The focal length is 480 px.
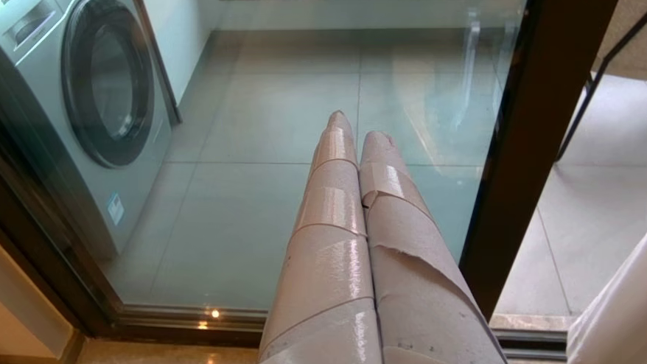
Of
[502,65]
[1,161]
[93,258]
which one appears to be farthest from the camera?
[93,258]

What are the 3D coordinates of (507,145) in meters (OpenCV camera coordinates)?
(0.256, -0.049, 0.671)

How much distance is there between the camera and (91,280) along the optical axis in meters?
1.12

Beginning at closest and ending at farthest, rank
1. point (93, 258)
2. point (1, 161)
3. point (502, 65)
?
point (502, 65), point (1, 161), point (93, 258)

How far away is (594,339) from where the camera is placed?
3.305 feet

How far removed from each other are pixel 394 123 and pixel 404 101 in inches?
1.66

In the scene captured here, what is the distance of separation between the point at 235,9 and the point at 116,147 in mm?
368

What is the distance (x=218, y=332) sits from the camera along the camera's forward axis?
1183mm

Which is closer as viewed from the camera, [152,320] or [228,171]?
[228,171]

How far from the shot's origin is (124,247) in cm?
104.3

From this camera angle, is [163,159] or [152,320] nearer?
[163,159]

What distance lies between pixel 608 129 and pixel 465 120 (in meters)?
1.42

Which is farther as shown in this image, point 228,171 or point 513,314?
point 513,314

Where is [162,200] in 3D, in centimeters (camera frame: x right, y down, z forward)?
(-30.5, 3.8, 91.1)

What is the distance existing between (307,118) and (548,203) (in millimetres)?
1148

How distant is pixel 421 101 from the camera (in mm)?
659

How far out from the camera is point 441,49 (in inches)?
23.50

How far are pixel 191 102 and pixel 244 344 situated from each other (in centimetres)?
70.8

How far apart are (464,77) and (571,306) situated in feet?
3.22

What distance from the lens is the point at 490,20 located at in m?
0.56

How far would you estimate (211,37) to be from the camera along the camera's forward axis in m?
0.65

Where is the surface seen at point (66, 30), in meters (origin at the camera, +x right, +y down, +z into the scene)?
(-0.362, -0.213, 0.675)

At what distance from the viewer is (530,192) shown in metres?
0.73
